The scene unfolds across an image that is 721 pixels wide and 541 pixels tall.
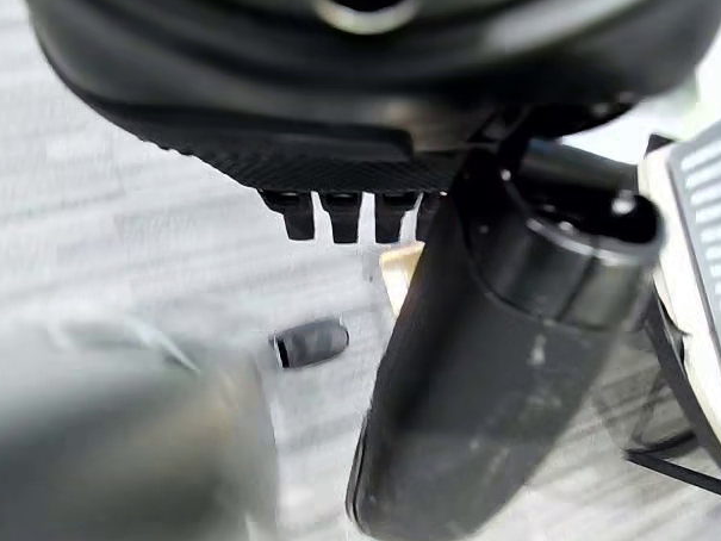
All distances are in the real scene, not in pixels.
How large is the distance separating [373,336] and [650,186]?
41.0 centimetres

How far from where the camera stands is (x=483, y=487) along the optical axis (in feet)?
0.210

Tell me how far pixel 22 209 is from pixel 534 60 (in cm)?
72.8

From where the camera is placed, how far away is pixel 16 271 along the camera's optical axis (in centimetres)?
53.6

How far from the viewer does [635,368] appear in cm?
67.6

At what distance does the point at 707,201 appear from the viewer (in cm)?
25.2

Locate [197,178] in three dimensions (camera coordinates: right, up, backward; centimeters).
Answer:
(-25.7, 14.4, -58.8)

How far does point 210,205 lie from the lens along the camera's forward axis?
22.94 inches

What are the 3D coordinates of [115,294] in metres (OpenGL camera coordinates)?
(-0.362, -0.037, -0.547)

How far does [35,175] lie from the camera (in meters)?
0.561

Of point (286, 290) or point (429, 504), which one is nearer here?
point (429, 504)

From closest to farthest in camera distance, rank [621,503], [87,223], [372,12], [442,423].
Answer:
1. [372,12]
2. [442,423]
3. [87,223]
4. [621,503]

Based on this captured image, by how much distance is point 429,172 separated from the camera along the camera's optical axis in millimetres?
70

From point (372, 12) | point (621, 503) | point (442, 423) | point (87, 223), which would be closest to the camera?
point (372, 12)

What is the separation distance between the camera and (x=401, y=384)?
65 millimetres

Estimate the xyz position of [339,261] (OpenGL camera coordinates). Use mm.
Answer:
(-36, 14, -597)

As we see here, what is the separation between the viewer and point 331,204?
128mm

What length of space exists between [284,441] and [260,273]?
262mm

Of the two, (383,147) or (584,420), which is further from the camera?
(584,420)

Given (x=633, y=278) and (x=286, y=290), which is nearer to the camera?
(x=633, y=278)

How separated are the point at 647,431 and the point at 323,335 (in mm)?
649

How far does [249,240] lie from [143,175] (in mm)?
187

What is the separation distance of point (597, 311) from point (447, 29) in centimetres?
3.9
